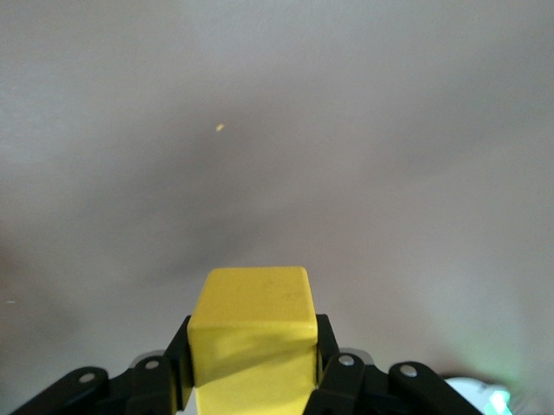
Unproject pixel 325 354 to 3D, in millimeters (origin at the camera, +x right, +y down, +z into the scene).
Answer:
(17, 53, 122)

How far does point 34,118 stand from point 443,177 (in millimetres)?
390

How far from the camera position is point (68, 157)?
12.13 inches

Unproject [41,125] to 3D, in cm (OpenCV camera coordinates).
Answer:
(-21.1, -7.4, 29.4)

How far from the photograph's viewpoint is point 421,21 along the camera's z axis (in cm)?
27.7

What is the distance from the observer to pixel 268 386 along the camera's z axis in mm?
130

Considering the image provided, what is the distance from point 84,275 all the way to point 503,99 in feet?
1.52

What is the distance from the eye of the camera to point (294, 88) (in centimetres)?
29.5

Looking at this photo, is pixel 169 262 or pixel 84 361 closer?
pixel 169 262

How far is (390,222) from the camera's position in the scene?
363mm

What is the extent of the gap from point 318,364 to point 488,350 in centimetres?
46.0

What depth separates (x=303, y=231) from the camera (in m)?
0.36

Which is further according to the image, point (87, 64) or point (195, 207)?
point (195, 207)

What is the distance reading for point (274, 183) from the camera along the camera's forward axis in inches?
13.16

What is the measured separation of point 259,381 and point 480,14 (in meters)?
0.33

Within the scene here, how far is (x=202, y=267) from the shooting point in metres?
0.37

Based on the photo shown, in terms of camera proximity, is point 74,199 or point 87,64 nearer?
point 87,64

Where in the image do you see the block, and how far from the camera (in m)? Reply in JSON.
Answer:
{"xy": [254, 332], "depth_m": 0.124}
